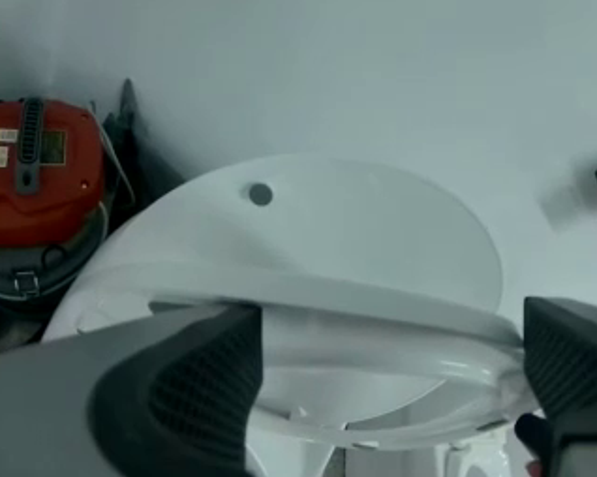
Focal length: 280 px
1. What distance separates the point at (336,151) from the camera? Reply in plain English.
It's about 50.5 cm away.
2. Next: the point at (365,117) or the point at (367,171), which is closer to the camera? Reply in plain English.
Pretty sure it's the point at (367,171).
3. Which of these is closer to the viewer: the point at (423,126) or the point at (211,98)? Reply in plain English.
The point at (423,126) is in front.
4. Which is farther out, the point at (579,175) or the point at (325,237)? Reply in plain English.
The point at (579,175) is further.
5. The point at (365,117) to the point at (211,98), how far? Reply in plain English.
About 29.2 cm.
